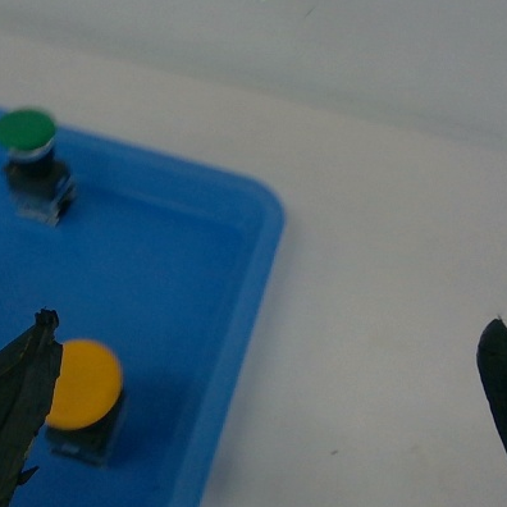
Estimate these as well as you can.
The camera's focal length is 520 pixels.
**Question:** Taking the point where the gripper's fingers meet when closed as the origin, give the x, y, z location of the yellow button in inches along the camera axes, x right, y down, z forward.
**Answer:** (-2.6, 1.7, 4.7)

